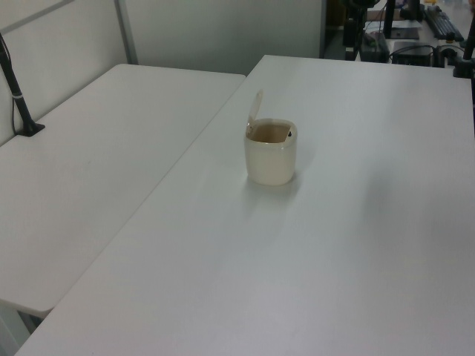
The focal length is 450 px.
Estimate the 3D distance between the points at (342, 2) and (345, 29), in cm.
6.2
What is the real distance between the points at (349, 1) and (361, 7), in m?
0.026
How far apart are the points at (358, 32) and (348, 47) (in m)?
0.039
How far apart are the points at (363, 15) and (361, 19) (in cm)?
1.0
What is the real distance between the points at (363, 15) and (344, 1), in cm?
5.5
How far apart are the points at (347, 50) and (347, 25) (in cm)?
6.4
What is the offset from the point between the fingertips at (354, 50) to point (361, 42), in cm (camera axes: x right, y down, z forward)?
2.2, -2.6, 2.3
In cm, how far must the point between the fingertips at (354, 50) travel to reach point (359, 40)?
4.1
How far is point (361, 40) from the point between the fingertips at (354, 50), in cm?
4.2
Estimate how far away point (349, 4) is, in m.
0.971
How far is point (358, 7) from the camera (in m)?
0.969
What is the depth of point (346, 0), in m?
0.971
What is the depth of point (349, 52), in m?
1.022
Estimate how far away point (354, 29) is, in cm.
96.8
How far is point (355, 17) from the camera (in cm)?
98.2
